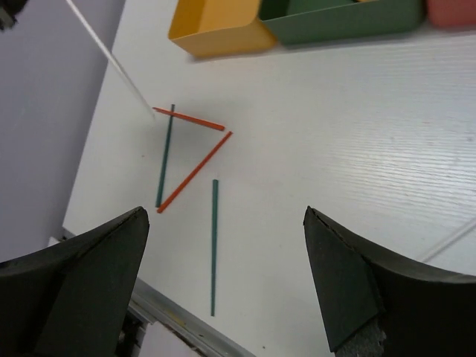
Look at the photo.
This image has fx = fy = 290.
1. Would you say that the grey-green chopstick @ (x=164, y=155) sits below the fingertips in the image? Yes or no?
No
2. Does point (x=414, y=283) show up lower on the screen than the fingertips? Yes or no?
Yes
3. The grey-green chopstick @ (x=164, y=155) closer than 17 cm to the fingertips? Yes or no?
No
